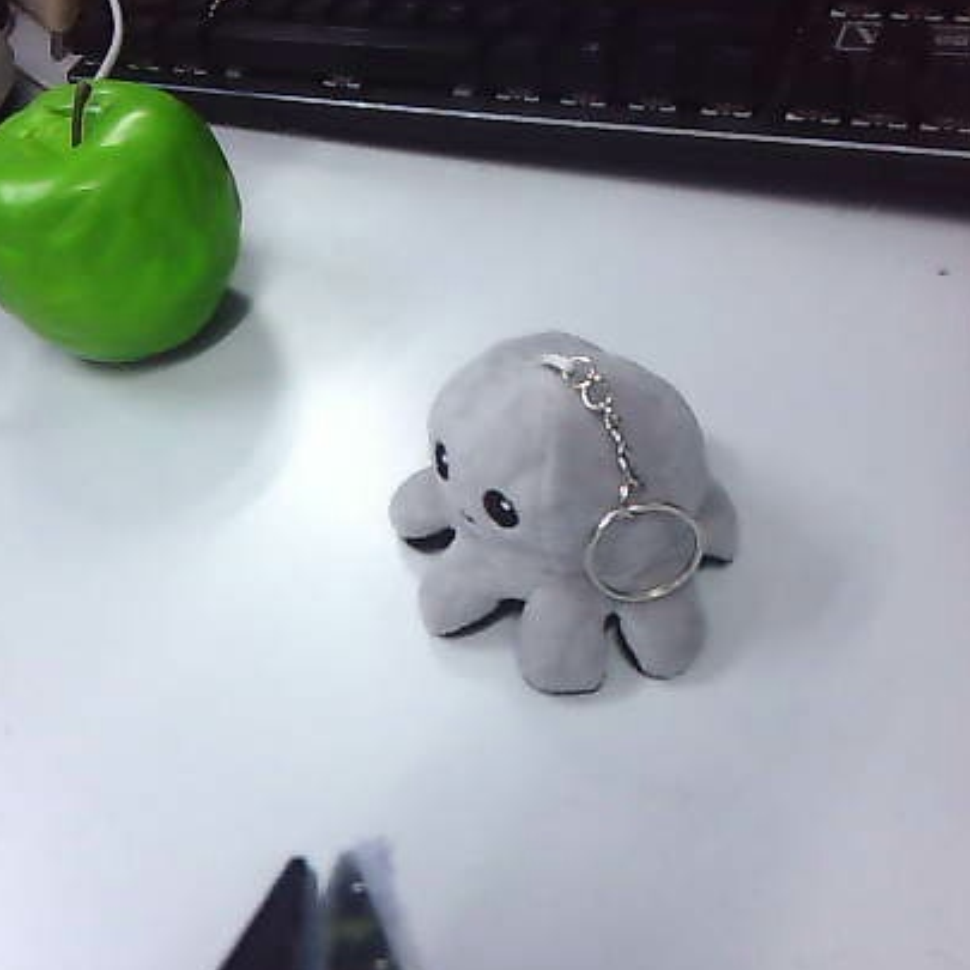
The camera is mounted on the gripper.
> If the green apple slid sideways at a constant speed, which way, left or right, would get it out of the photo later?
right
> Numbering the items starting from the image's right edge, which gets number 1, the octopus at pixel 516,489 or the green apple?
the octopus
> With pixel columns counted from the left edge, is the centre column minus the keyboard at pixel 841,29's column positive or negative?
negative
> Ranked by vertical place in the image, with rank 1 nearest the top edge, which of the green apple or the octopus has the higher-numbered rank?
the octopus
